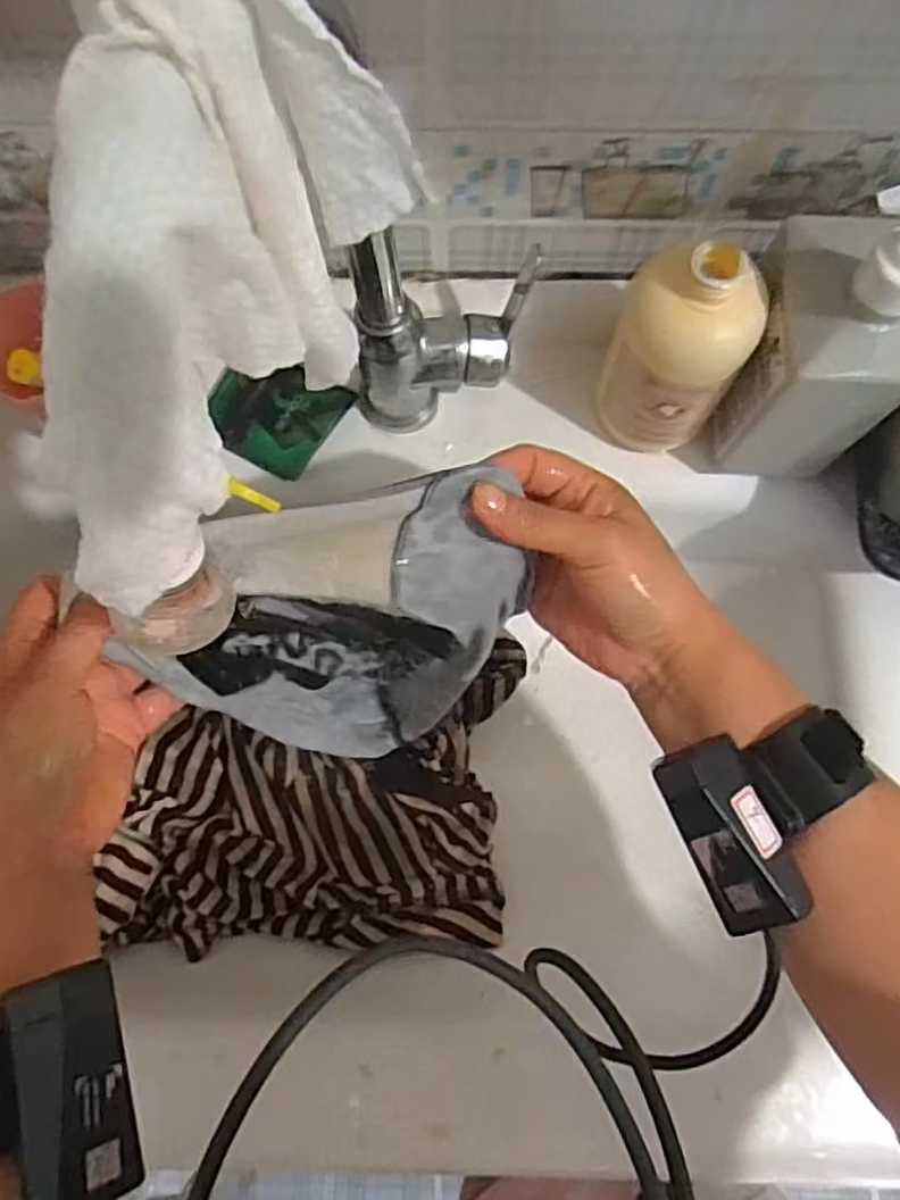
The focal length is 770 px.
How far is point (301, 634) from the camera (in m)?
0.381
